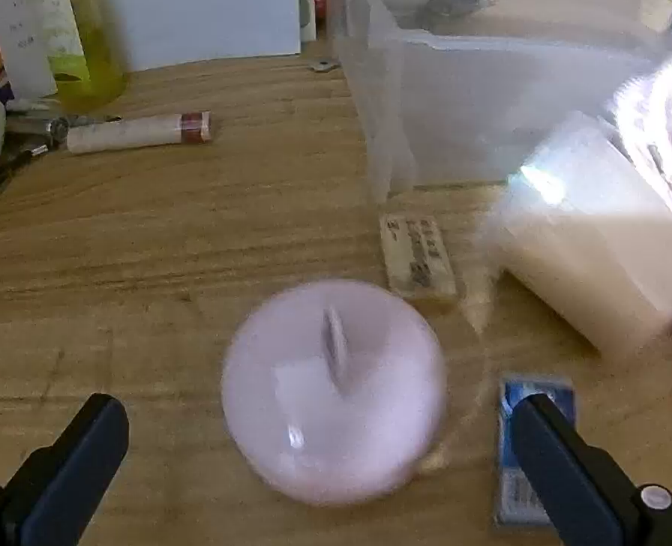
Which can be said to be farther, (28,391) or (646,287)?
(28,391)

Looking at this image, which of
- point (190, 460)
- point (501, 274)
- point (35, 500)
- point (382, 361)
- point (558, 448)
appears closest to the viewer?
point (35, 500)

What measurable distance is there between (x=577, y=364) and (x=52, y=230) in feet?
0.760

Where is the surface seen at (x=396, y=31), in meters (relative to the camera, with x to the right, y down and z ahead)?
(0.021, -0.079, 0.137)

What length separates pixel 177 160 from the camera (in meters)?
0.216

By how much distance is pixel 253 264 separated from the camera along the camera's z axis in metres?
0.177

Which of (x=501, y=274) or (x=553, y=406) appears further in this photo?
(x=501, y=274)

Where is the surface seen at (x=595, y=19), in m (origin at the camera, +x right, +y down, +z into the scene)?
(0.206, -0.197, 0.281)

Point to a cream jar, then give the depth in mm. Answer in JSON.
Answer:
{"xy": [589, 232], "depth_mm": 122}

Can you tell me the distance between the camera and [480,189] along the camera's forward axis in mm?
203

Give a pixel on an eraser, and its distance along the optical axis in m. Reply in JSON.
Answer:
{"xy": [420, 255], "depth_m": 0.169}

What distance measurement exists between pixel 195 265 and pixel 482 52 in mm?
134

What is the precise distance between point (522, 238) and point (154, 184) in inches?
6.45

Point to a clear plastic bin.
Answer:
(476,82)

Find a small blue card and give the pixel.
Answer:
[513, 481]

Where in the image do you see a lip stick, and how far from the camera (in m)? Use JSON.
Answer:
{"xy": [139, 131], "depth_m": 0.216}

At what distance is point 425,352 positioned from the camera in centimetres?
11.4

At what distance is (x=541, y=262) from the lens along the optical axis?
5.23 inches

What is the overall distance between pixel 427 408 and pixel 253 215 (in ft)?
0.385

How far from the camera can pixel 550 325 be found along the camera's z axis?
0.160 meters

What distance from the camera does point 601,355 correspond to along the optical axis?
15.2 cm

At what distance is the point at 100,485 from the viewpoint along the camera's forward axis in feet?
0.278
